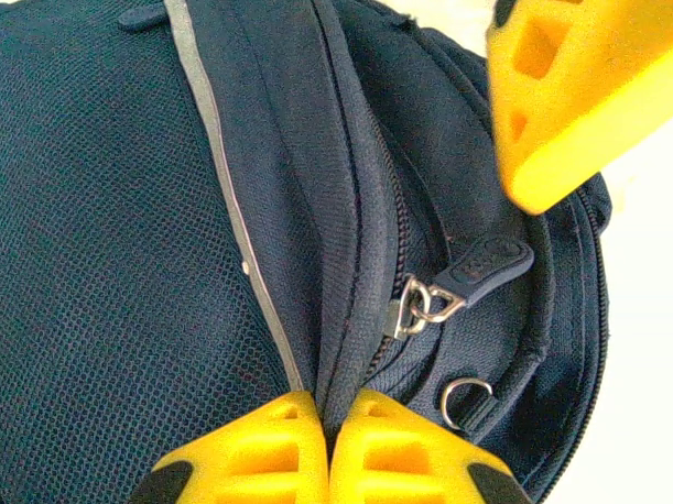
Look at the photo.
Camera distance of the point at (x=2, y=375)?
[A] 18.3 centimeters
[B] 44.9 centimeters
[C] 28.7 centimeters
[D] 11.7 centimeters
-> D
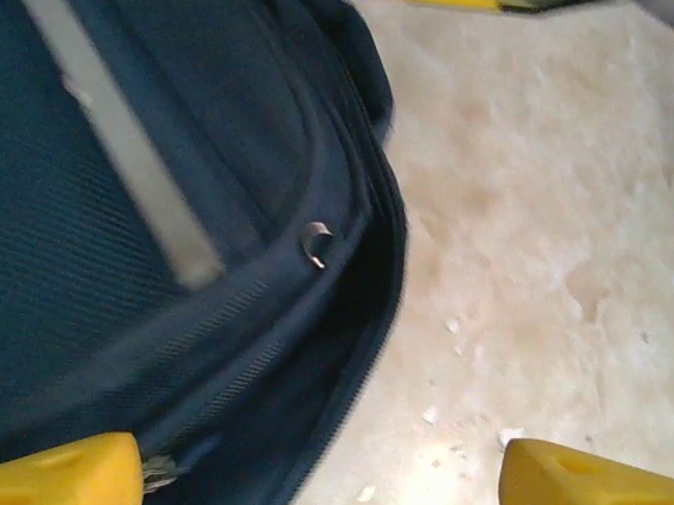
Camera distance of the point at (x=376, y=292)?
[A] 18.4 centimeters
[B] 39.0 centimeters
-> A
